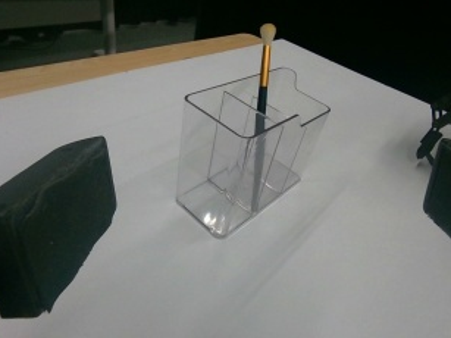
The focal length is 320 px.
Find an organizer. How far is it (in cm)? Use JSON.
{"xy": [246, 149], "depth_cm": 20.2}
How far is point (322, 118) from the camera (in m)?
0.280
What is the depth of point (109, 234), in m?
0.242
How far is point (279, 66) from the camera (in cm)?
59.6
